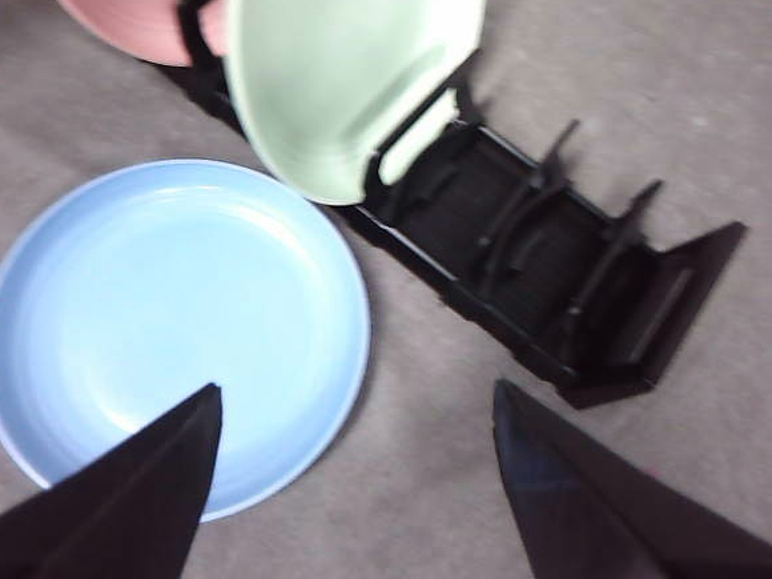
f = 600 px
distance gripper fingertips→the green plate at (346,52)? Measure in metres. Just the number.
0.275
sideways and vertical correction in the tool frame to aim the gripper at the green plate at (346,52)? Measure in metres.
left 0.006 and up 0.057
